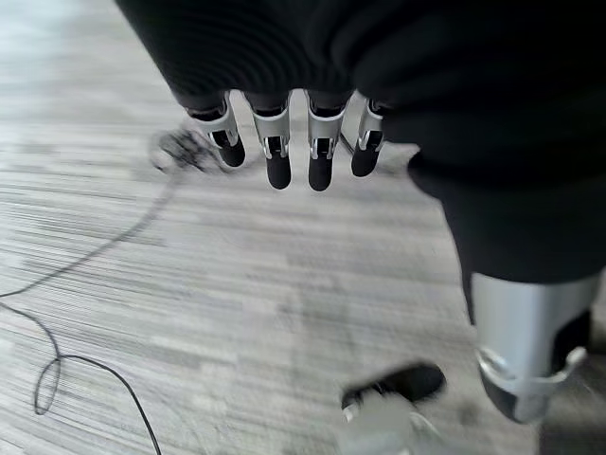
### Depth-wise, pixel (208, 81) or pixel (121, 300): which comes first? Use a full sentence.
Comparing pixel (208, 81) with pixel (121, 300), the nearer to the camera is pixel (208, 81).

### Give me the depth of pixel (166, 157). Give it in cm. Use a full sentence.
Pixel (166, 157) sits 89.9 cm from the camera.

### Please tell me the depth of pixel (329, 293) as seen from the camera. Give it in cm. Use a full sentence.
In camera coordinates, pixel (329, 293) has a depth of 67.8 cm.

